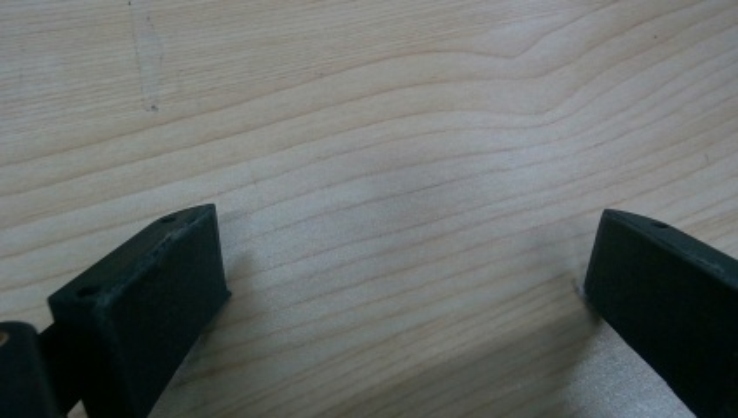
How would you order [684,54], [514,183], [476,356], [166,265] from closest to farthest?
[166,265] < [476,356] < [514,183] < [684,54]

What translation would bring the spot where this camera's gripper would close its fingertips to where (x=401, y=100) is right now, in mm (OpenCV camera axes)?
(1, -44, 14)

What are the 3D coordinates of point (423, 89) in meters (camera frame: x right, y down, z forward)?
(0.019, -0.041, 0.129)

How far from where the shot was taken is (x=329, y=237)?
0.106m

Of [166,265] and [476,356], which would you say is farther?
[476,356]

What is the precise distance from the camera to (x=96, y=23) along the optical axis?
5.50 inches

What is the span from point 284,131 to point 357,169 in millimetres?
28

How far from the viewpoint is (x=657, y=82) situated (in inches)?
5.16

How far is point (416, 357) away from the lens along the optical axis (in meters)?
0.093

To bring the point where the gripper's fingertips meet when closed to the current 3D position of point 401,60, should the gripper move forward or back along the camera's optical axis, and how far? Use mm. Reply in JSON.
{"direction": "forward", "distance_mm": 21}

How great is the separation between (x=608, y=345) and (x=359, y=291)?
65 mm

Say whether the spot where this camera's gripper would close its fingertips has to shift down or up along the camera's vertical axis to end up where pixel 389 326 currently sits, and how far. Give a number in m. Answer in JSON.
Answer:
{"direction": "down", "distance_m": 0.022}

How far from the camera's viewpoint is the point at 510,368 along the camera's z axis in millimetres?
92

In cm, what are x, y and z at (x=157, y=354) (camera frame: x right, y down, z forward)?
(-3.6, 2.5, 6.4)

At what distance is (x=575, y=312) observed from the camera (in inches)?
3.87

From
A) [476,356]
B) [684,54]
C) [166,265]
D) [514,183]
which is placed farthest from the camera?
[684,54]

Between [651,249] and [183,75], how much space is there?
5.63 inches

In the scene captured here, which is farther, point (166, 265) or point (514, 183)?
point (514, 183)

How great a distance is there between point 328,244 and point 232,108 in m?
0.058

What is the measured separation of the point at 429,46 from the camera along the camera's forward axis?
0.138 metres

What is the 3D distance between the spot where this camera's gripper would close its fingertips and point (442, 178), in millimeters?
21

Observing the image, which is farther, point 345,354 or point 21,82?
point 21,82

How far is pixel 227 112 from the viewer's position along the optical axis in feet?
0.408

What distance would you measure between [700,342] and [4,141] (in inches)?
7.26

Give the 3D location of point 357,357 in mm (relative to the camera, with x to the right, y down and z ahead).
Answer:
(-3, 37, 93)

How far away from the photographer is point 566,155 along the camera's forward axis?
11.8cm
